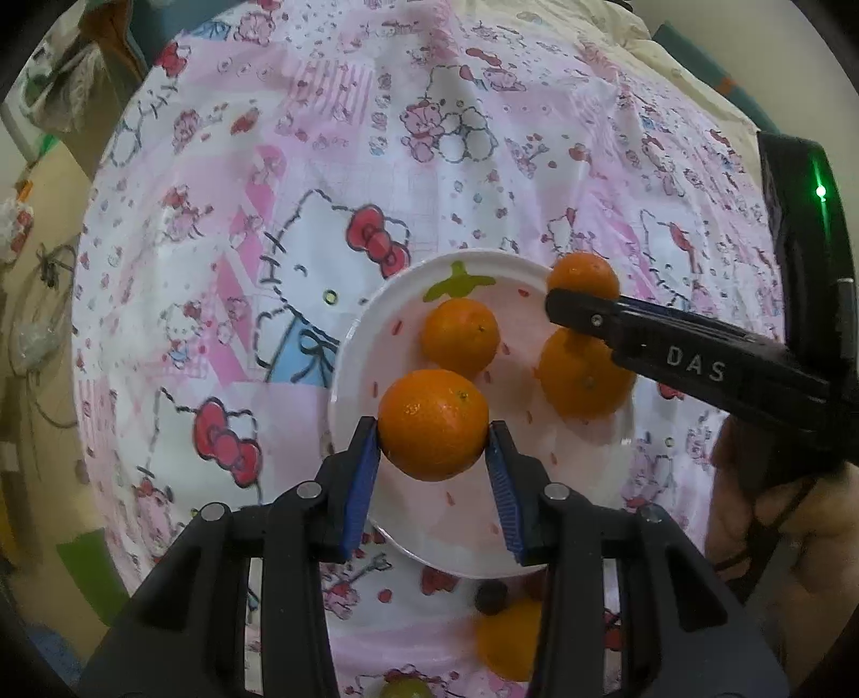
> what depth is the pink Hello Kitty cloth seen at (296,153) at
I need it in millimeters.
About 202 mm.
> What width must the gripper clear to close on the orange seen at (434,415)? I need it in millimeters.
My estimate is 39 mm.
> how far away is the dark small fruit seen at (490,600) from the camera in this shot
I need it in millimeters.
About 155 mm from the camera.
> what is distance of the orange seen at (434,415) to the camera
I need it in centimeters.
Roughly 10.6 cm from the viewpoint.
